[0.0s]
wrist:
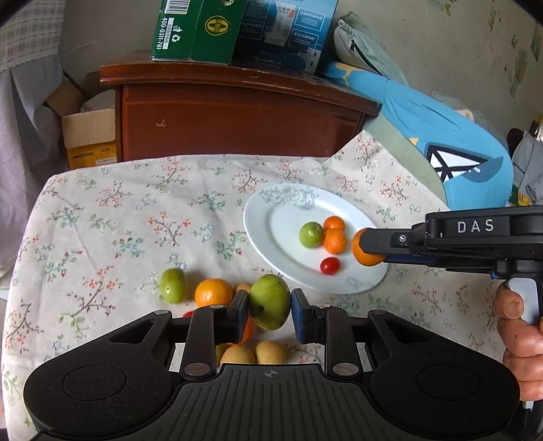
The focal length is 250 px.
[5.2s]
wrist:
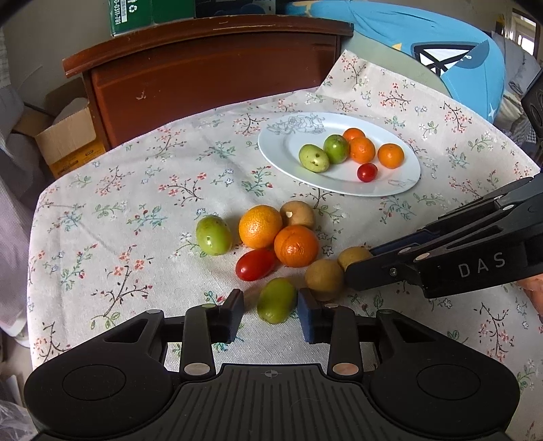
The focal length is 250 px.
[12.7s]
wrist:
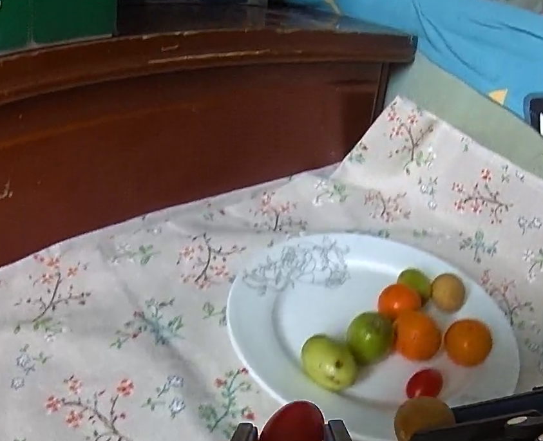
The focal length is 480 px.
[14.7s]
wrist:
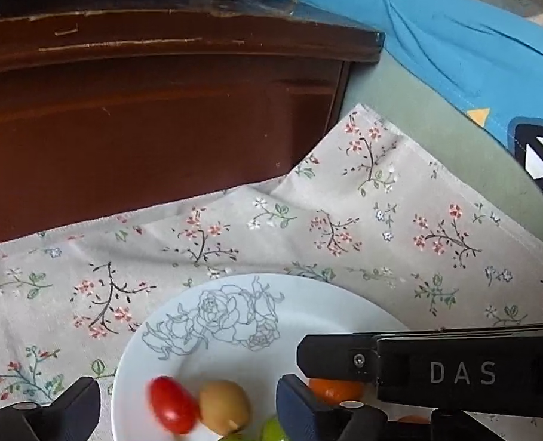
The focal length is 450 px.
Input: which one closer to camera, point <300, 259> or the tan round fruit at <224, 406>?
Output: The tan round fruit at <224, 406>.
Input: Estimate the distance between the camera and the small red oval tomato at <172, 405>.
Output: 198 mm.
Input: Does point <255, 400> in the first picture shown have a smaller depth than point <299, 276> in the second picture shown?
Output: Yes.
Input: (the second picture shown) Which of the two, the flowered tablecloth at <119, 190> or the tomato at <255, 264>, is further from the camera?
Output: The flowered tablecloth.
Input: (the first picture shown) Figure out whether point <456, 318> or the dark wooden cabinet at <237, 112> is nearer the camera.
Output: Point <456, 318>.
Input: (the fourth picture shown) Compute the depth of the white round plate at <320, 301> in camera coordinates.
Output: 296 mm.
